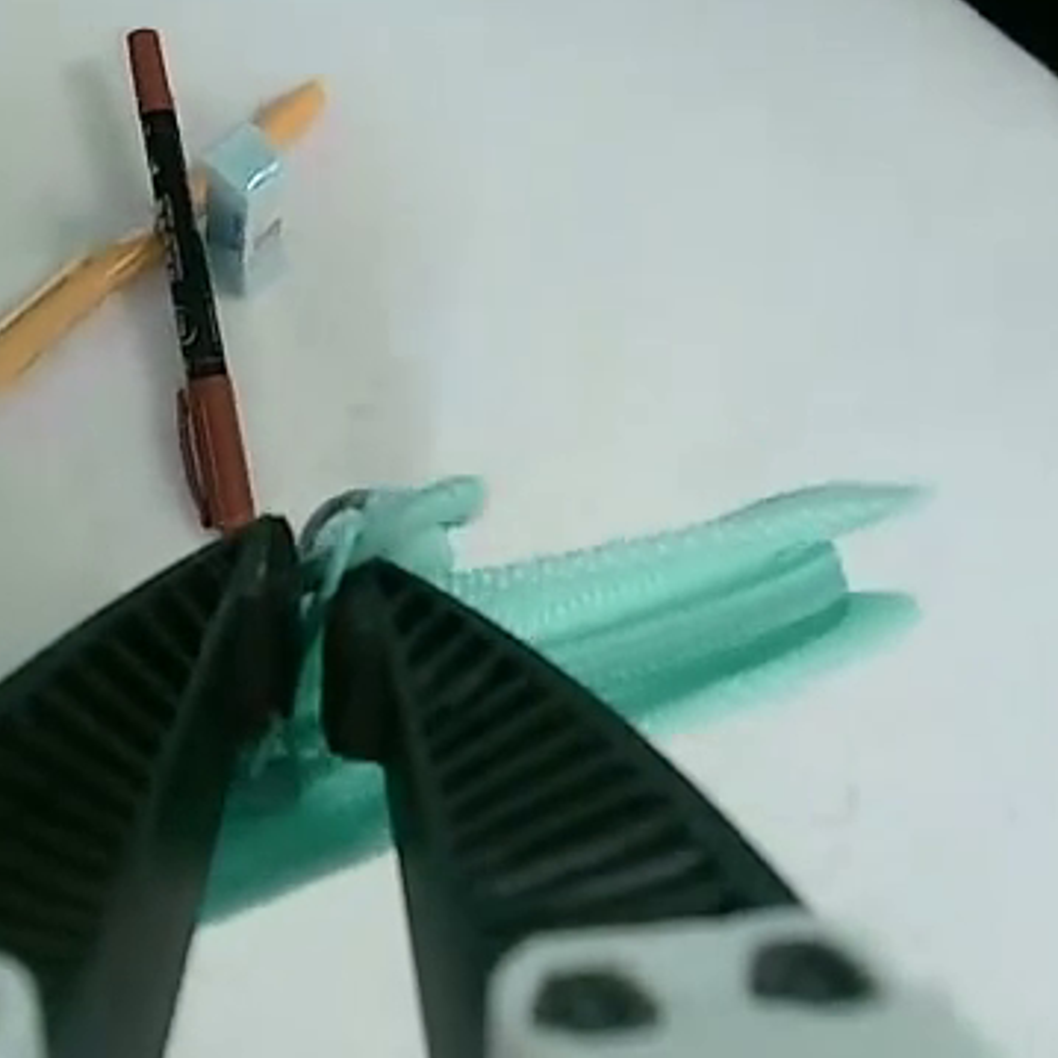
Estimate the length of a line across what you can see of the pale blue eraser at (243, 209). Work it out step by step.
Actual span ≈ 1.9 cm
Edge pixels: (207, 209), (281, 209)
Span in pixels = 281 - 207 = 74 px
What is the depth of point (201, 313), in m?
0.316
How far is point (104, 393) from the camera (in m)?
0.331
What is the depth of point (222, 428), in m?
0.312
